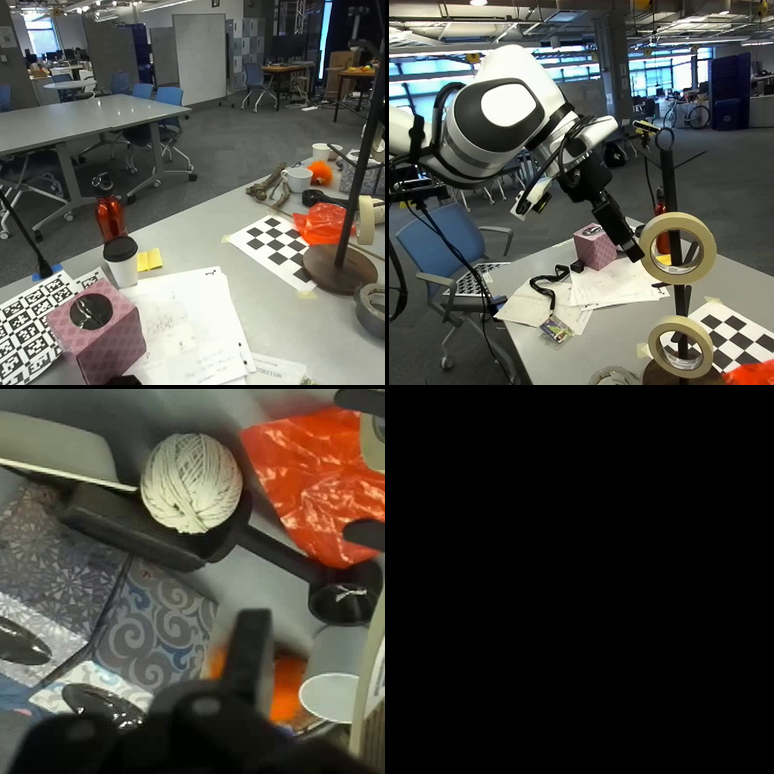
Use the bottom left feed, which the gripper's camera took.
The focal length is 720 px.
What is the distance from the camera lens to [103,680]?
27.42 inches

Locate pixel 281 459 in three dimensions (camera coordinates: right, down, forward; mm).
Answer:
(71, -97, 567)

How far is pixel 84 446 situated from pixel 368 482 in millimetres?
226

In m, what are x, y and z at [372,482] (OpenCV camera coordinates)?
(0.147, -0.081, 0.574)

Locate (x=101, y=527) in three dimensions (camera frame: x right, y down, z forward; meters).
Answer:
(-0.077, -0.048, 0.657)

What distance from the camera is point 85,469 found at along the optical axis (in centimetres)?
56.4

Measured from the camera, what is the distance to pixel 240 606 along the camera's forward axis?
77.2cm

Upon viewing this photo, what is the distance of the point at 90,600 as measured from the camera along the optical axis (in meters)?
0.665

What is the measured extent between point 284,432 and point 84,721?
46.5cm

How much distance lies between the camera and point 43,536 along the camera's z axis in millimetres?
662

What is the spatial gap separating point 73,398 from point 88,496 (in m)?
0.083

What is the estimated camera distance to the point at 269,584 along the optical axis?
73.2cm

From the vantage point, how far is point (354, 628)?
716mm

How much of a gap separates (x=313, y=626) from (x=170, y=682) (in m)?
0.162

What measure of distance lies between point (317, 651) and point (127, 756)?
63.1cm

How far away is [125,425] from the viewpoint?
2.059 feet

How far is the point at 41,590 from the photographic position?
642mm

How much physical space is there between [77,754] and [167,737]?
15 millimetres
